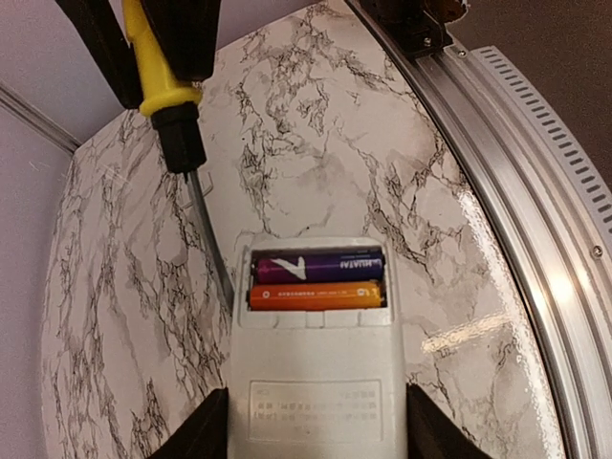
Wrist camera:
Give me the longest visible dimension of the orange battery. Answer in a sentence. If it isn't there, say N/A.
Taking its longest dimension, the orange battery measures about 1.7 inches.

